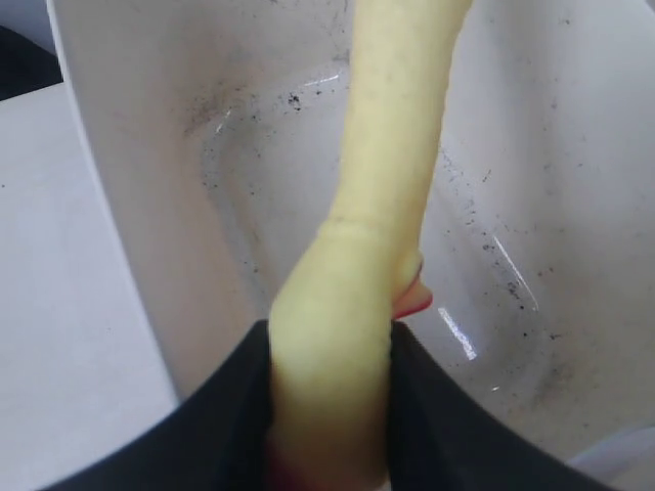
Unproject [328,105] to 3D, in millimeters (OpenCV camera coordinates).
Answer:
(1, -73, 316)

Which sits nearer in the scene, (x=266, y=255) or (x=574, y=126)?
(x=574, y=126)

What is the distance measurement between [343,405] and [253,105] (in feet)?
0.812

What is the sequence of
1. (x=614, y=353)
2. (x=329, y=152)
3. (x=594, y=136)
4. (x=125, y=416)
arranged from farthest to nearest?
(x=329, y=152) > (x=125, y=416) > (x=614, y=353) > (x=594, y=136)

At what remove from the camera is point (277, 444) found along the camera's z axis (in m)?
0.093

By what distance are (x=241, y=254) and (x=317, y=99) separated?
110mm

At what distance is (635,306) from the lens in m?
0.210

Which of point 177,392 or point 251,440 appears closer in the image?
point 251,440

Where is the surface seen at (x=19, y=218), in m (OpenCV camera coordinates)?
(-0.170, -0.002, 0.283)

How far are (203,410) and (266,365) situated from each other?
0.019 meters

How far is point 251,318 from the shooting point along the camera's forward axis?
0.864 ft

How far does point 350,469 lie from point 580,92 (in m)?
0.175

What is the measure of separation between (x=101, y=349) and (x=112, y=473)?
22.1 centimetres

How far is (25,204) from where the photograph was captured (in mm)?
286

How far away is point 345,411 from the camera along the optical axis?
0.090 meters

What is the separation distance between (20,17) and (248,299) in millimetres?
416

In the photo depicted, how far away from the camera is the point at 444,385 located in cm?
8.7

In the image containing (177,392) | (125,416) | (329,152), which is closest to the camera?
(177,392)

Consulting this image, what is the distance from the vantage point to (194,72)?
267 millimetres

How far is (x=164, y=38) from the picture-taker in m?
0.231

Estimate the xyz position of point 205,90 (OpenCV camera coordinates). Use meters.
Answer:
(-0.068, -0.074, 0.284)

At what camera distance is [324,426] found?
90 mm
